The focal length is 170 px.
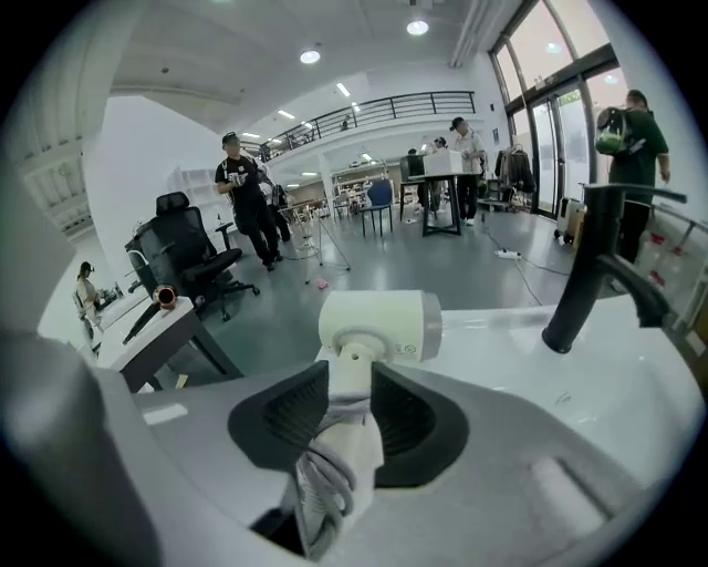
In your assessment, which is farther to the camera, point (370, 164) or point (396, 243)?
point (370, 164)

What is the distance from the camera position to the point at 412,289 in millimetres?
1091

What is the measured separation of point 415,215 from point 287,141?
5.445 metres

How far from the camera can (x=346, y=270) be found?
5.002 feet

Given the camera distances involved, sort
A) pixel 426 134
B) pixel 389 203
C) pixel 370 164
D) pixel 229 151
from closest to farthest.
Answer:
pixel 229 151, pixel 389 203, pixel 426 134, pixel 370 164

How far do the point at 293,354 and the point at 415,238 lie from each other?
1.836m

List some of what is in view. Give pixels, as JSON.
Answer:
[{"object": "black faucet", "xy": [603, 266]}, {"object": "white hair dryer", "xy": [381, 325]}]

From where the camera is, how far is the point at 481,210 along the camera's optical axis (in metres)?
2.948

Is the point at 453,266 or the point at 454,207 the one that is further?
the point at 454,207

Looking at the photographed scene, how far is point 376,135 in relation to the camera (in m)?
4.055

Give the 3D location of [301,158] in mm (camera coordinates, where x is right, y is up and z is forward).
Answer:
(-1713, 4037, 4811)

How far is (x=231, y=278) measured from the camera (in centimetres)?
180.2

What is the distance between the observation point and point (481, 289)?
3.023 feet

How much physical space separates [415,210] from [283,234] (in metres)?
3.019

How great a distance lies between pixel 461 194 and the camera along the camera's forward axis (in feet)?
7.004

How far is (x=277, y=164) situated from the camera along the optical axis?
5049 millimetres

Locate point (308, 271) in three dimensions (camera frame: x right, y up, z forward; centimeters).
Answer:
(-44.8, 6.4, 166.2)

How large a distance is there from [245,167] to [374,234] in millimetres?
1912
